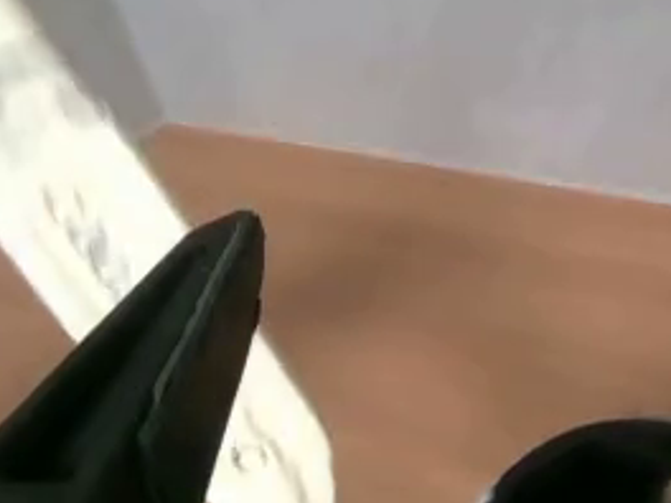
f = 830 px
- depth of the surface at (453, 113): 89.8 cm.
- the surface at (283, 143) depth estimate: 114.6 cm.
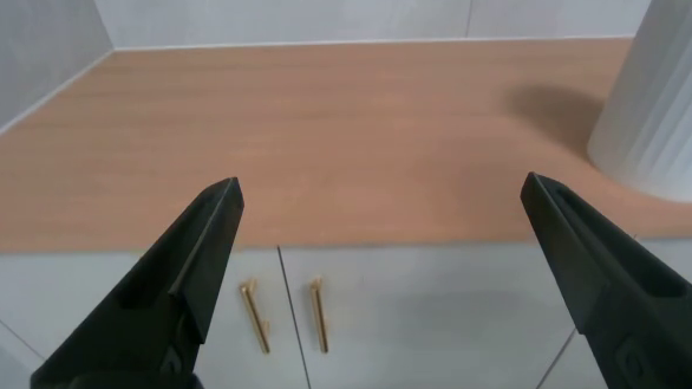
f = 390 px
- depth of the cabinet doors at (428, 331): 53.0 cm.
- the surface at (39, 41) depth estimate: 69.4 cm.
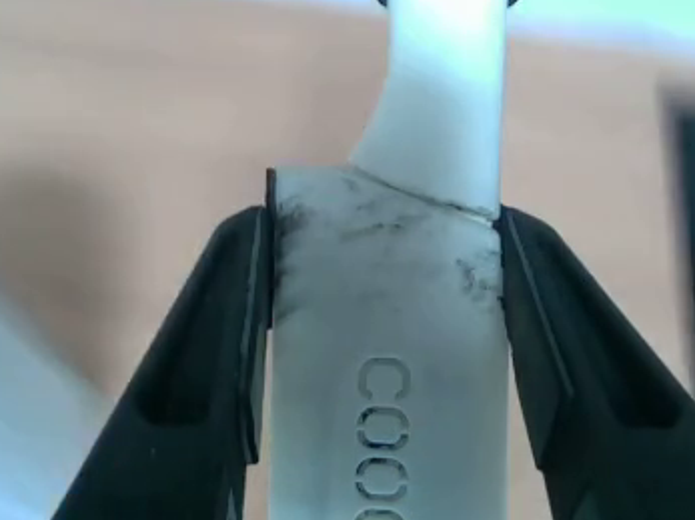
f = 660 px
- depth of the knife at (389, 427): 12.8 cm.
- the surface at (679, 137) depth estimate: 52.6 cm.
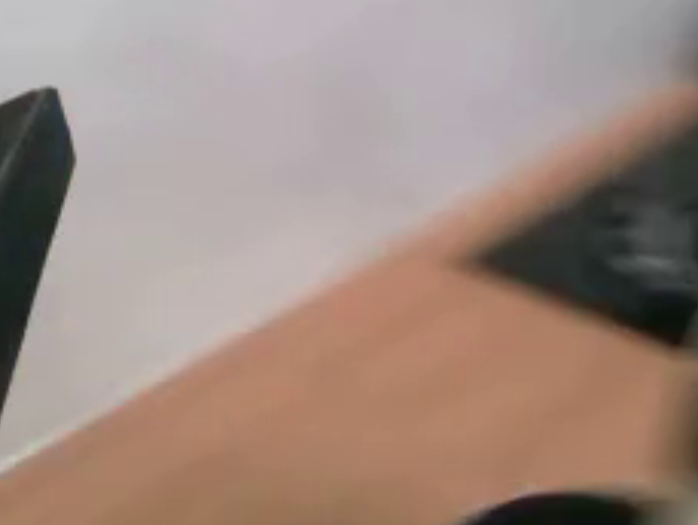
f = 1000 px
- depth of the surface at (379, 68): 85.6 cm.
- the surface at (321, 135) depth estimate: 83.5 cm.
